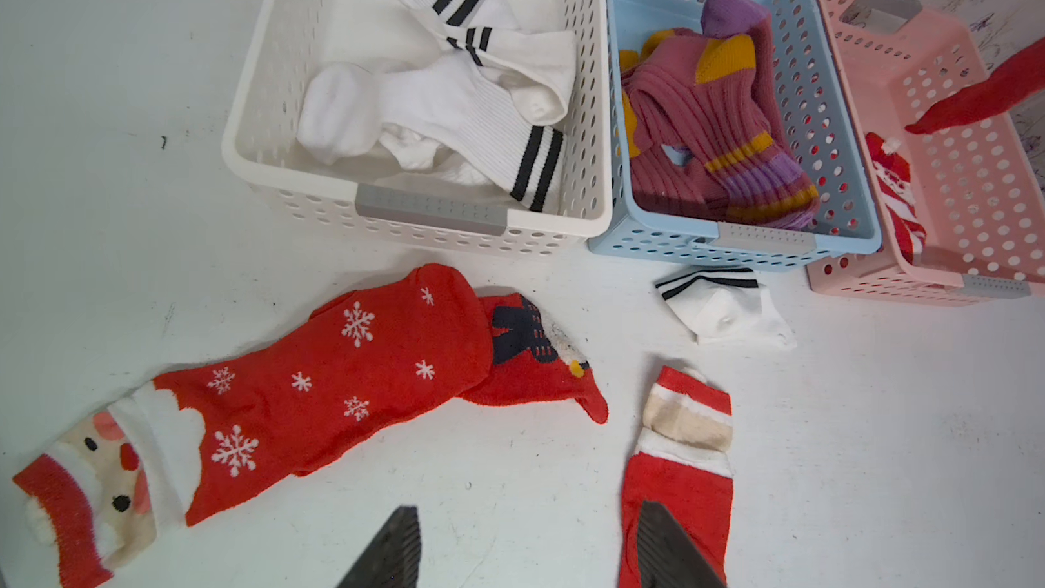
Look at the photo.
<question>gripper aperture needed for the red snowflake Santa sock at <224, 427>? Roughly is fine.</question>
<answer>about 71 millimetres</answer>
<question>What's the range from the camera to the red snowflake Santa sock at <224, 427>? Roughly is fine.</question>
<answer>about 236 millimetres</answer>
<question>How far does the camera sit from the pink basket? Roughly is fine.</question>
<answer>about 424 millimetres</answer>
